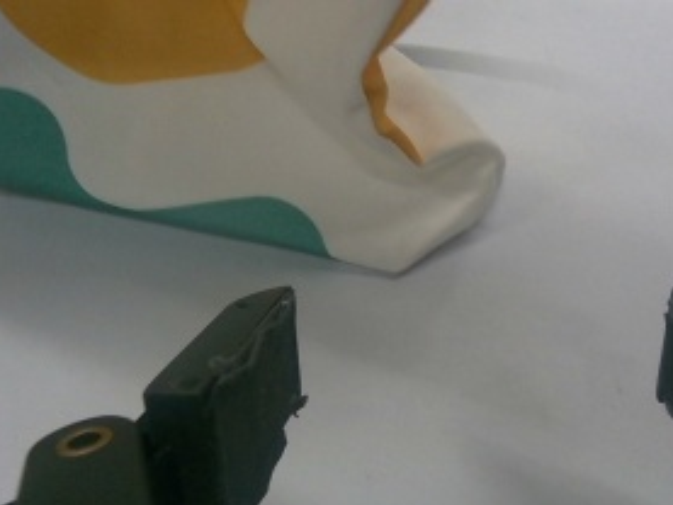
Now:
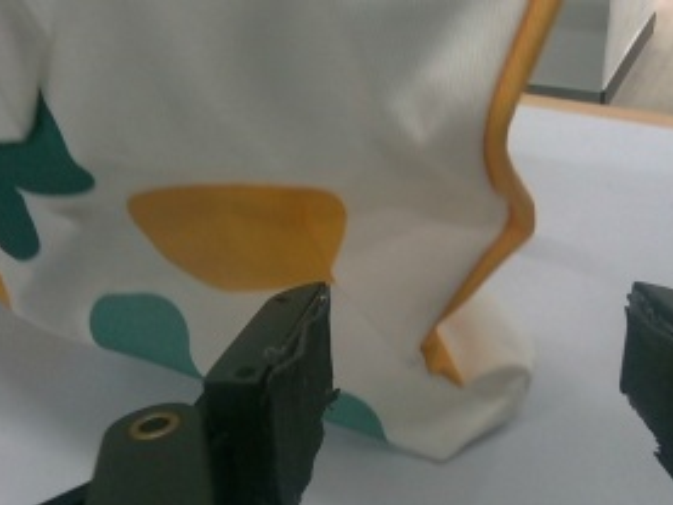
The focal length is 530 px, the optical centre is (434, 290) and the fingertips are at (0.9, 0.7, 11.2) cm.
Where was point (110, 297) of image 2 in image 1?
out of view
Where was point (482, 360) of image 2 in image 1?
[441, 136]
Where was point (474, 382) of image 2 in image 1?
[434, 160]
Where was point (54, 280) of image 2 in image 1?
out of view
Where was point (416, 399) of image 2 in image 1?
[361, 199]
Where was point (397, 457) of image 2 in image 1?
[341, 273]
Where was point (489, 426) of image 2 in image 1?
[454, 230]
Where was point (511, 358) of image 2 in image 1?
[477, 136]
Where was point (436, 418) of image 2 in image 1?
[386, 223]
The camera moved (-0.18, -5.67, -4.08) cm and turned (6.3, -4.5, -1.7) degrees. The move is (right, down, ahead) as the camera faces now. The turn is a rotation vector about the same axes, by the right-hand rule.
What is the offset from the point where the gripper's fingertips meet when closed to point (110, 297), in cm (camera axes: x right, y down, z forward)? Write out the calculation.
Match in image 1: out of view, so can't triangulate
Depth by eye ≈ 23.8 cm
Right of the camera ≈ -14.7 cm
Down from the camera ≈ 0.3 cm
From the fingertips = (right, down, depth) - fingertips = (-14.7, 0.3, 23.8) - (0.9, 0.7, 11.2) = (-15.6, -0.4, 12.6) cm
Would closing now pinch that exact spot? no
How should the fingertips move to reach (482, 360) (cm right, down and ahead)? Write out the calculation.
Match in image 1: (441, 136)
Lens distortion: small
Without the rotation = (441, 136) rotated by (-6.3, 4.5, 1.7) degrees = (486, 198)
Parallax in y = 198 - 360 = -162 px
Pixels from centre = 198 - 290 = -92 px
Depth = (focal length · move down - pixels from centre · move ahead) / parallax = (530 · (-5.67) - (-92) · (-4.08)) / (-162) = (-3005.1 - 375.36) / (-162) = -3380.46 / (-162) = 20.9 cm
Right of the camera = (x - centre x) · depth / focal length = (482 - 434) · 20.9 / 530 = 1.9 cm
Down from the camera = (y - centre y) · depth / focal length = (360 - 290) · 20.9 / 530 = 2.8 cm
From the fingertips = (right, down, depth) - fingertips = (1.9, 2.8, 20.9) - (0.9, 0.7, 11.2) = (1.0, 2.1, 9.7) cm
Would closing now pinch that exact spot? no
